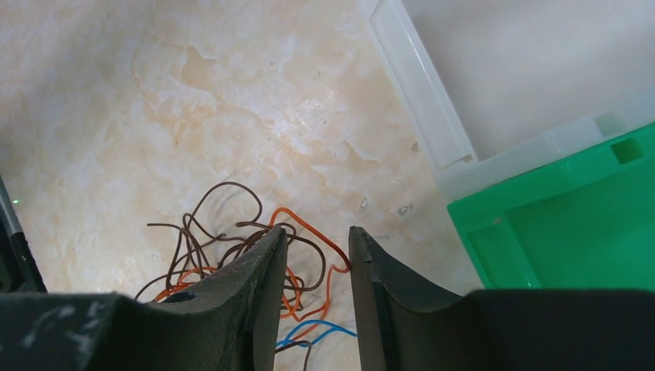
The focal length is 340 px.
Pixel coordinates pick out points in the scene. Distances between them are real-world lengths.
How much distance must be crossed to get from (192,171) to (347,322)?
0.158 m

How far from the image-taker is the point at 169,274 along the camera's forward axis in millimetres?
256

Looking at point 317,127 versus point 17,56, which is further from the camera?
point 17,56

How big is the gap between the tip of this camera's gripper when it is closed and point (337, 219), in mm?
67

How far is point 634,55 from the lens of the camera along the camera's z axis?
6.51 inches

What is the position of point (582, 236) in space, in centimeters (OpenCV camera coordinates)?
(13.1, 2.5, 16.9)

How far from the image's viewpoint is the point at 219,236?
9.57 inches

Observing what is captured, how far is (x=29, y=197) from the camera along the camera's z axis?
319 millimetres

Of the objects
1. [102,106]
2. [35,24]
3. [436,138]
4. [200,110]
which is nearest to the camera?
[436,138]

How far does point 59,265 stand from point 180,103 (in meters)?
0.192

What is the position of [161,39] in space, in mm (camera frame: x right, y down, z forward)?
(-136, -122, 271)

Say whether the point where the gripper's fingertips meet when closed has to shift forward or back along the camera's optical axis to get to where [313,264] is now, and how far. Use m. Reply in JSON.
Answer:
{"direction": "forward", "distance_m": 0.071}

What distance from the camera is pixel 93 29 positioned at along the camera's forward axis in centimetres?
29.8

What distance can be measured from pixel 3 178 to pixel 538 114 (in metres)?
0.469

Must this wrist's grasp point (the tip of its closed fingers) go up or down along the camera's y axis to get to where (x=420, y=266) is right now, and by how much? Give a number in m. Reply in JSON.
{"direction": "down", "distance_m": 0.026}

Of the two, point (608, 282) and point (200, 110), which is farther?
point (200, 110)

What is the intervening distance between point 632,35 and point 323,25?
16.9cm

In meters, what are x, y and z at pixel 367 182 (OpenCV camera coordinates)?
(0.025, -0.004, 0.210)

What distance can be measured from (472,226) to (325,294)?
10.6cm

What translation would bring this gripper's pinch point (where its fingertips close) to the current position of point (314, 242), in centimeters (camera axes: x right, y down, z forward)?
(-0.5, 1.5, 7.1)

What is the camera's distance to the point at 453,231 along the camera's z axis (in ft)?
0.630

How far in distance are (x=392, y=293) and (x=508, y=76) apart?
163 mm

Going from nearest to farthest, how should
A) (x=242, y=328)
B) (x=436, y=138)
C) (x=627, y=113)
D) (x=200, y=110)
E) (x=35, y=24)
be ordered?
(x=242, y=328) → (x=627, y=113) → (x=436, y=138) → (x=200, y=110) → (x=35, y=24)

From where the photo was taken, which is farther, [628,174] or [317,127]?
[317,127]

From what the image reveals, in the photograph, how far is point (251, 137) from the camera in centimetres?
23.9

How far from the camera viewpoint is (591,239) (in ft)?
0.551

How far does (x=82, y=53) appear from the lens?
0.302 meters
